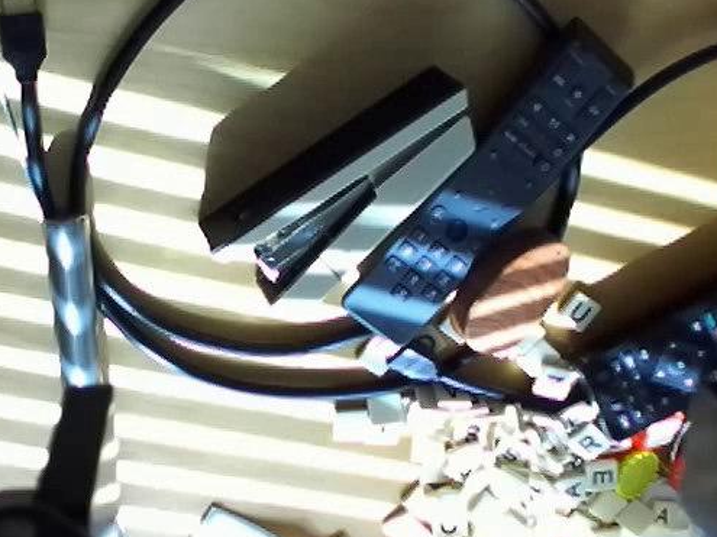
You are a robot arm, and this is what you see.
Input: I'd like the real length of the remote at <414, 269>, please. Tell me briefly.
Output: Around 6.9 inches long.
